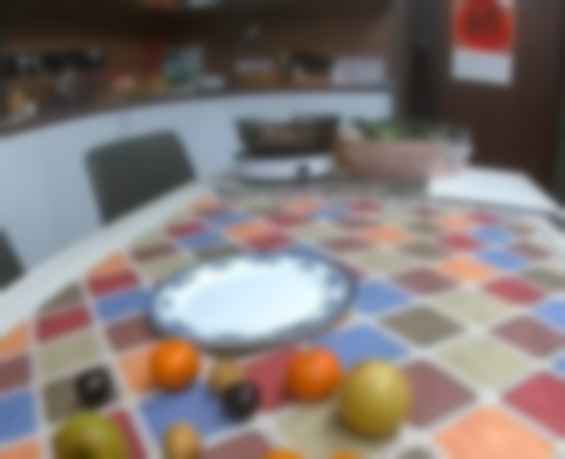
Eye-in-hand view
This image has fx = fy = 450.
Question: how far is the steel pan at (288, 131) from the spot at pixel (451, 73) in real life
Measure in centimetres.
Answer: The distance of the spot at pixel (451, 73) from the steel pan at (288, 131) is about 177.7 cm.

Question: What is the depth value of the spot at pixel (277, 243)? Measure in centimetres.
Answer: The camera's distance to the spot at pixel (277, 243) comes out to 64.6 cm.

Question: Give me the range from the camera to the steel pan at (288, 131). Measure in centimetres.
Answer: Seen from the camera, the steel pan at (288, 131) lies at a depth of 98.7 cm.

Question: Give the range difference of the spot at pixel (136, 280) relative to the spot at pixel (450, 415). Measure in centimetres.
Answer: The depth of the spot at pixel (136, 280) exceeds that of the spot at pixel (450, 415) by 27.7 cm.

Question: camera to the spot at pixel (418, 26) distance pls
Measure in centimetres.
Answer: Relative to the camera, the spot at pixel (418, 26) sits at a depth of 232.3 cm.

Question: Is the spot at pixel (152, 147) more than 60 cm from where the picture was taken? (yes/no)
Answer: yes

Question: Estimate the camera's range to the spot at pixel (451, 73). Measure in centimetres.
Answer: Measured from the camera, the spot at pixel (451, 73) is 234.7 cm away.

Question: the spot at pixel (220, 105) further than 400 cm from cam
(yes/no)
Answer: no

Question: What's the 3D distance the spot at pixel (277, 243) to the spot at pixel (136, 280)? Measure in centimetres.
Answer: The Euclidean distance from the spot at pixel (277, 243) to the spot at pixel (136, 280) measures 20.4 cm.

